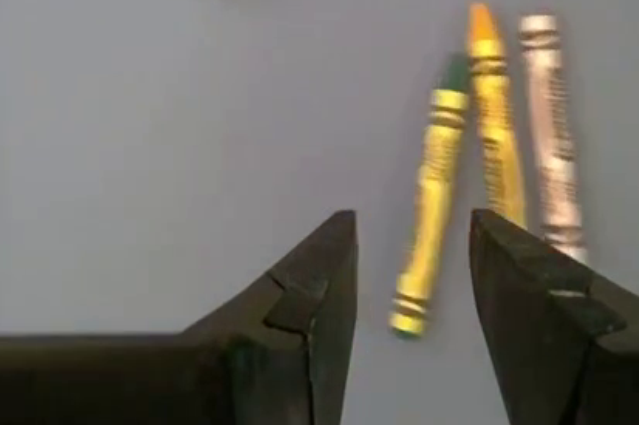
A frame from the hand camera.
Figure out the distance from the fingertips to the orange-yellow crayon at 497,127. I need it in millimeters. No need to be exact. 61
